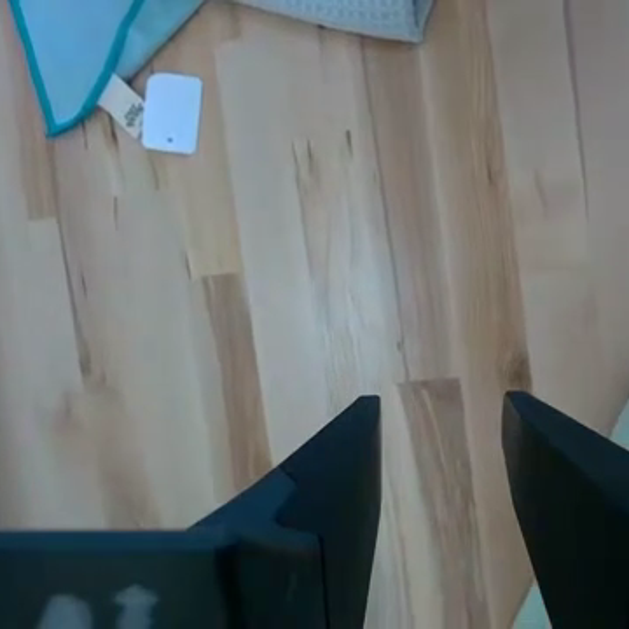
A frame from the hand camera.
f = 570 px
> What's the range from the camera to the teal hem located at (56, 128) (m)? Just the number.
0.384
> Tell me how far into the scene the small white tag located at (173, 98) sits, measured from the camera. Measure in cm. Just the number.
37.0
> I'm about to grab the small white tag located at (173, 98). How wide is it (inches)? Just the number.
1.5
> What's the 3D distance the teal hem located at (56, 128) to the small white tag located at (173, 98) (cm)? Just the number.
8.8
